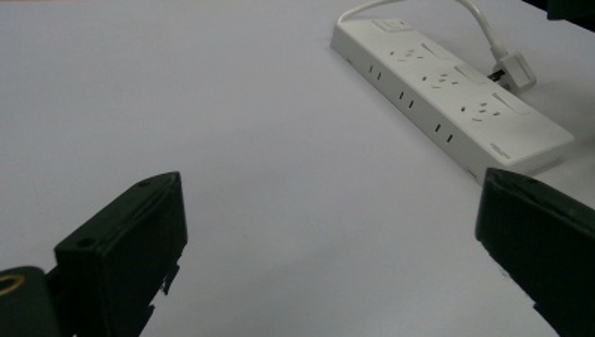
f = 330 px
<question>distance from camera to pixel (525, 9) (inches)?</question>
<answer>21.1</answer>
<question>Is pixel (99, 264) at a shallower depth than pixel (183, 144)? Reply YES or NO.</question>
<answer>YES</answer>
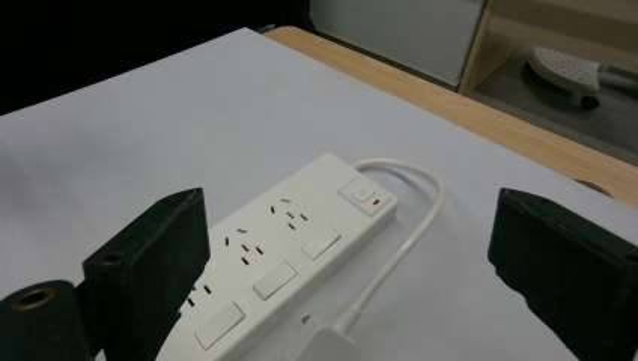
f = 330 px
<question>distance from camera to pixel (349, 154) (inches)?</question>
<answer>13.6</answer>
<question>Is pixel (453, 94) at a shallower depth than pixel (416, 56)? Reply YES or NO.</question>
<answer>YES</answer>
